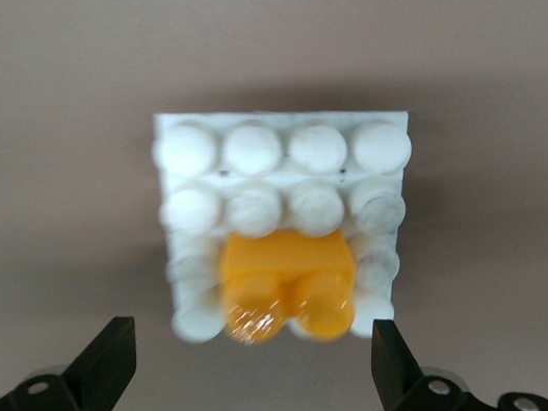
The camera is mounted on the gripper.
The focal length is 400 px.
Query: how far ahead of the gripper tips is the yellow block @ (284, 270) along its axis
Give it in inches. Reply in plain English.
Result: Only counting the approach direction, the yellow block @ (284, 270) is forward of the fingertip plane by 1.0 in.
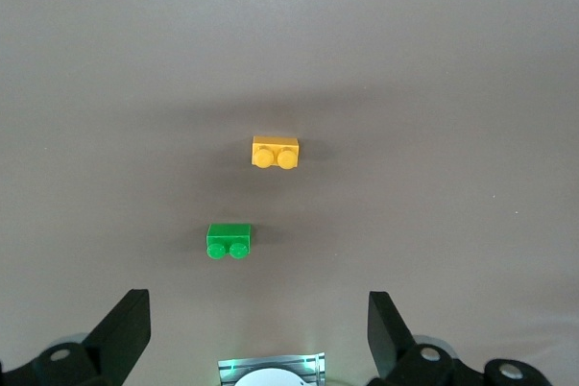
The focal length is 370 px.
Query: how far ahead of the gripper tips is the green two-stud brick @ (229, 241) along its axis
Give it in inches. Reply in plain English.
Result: Only counting the approach direction, the green two-stud brick @ (229, 241) is forward of the fingertip plane by 14.8 in.
